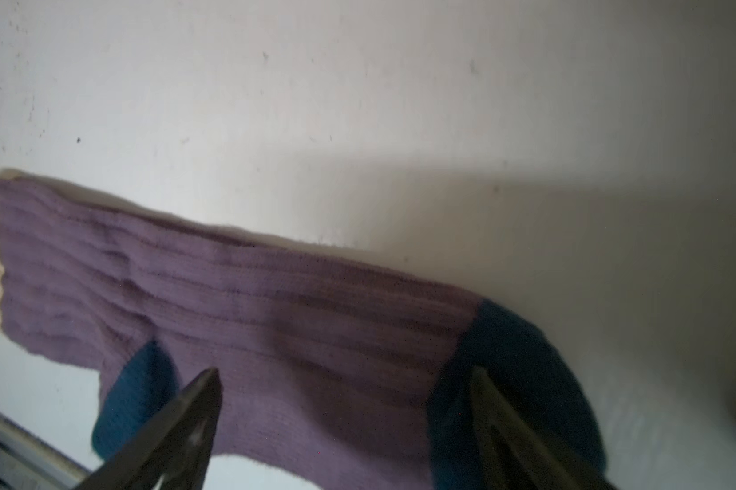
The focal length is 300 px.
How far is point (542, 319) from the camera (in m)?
0.093
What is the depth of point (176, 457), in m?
0.075
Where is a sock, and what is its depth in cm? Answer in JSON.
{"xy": [330, 341], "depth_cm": 11.1}
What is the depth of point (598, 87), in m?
0.082
